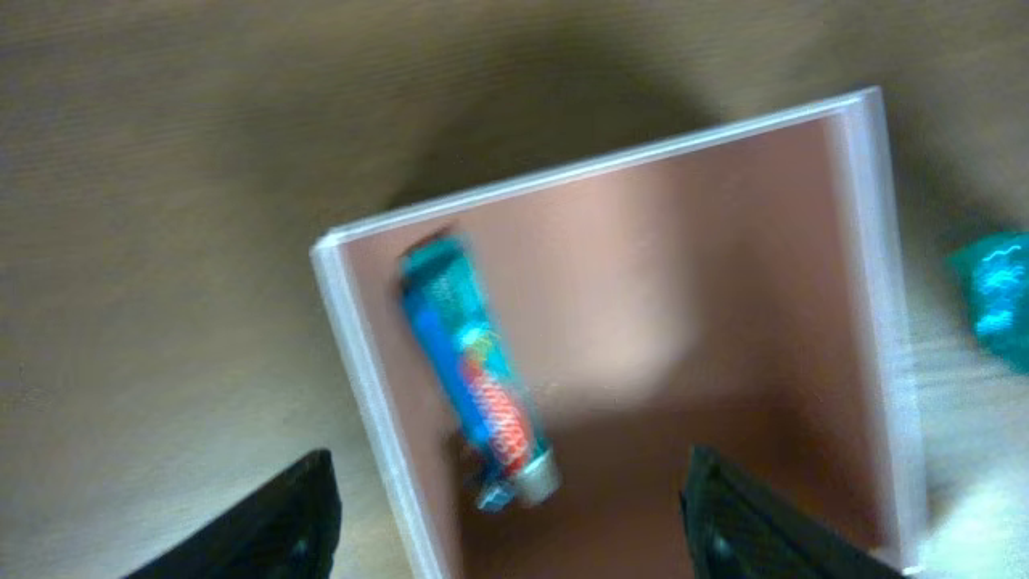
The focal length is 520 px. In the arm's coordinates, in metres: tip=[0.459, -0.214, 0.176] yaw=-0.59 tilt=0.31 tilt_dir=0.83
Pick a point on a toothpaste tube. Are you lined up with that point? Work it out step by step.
Toothpaste tube: pixel (441, 298)
Spot straight below the gripper: (497, 302)
Gap right in the picture ≈ -0.028 m
Gap up in the picture ≈ 0.004 m
Picture right, in the arm's axes = (cos(yaw), sin(yaw)) = (cos(-0.59), sin(-0.59)) = (0.831, -0.556)
Picture up, in the arm's axes = (-sin(yaw), cos(yaw)) = (0.556, 0.831)
Move = gap right × picture right + gap up × picture up = -0.028 × (0.831, -0.556) + 0.004 × (0.556, 0.831) = (-0.021, 0.019) m
Goal = tip + move = (0.459, -0.214) + (-0.021, 0.019) = (0.438, -0.195) m
Distance to move = √((-0.021)² + 0.019²) = 0.028 m
Lined up (within 0.02 m)? 0.028 ≥ 0.02, so no
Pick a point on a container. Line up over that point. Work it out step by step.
Container: pixel (687, 258)
Spot straight below the gripper: (497, 302)
Gap right in the picture ≈ 0.101 m
Gap up in the picture ≈ 0.024 m
Picture right, in the arm's axes = (cos(yaw), sin(yaw)) = (cos(-0.59), sin(-0.59)) = (0.831, -0.556)
Picture up, in the arm's axes = (-sin(yaw), cos(yaw)) = (0.556, 0.831)
Move = gap right × picture right + gap up × picture up = 0.101 × (0.831, -0.556) + 0.024 × (0.556, 0.831) = (0.097, -0.036) m
Goal = tip + move = (0.459, -0.214) + (0.097, -0.036) = (0.556, -0.250) m
Distance to move = √(0.097² + (-0.036)²) = 0.103 m
Lined up to begin with (within 0.02 m)? 0.103 ≥ 0.02, so no
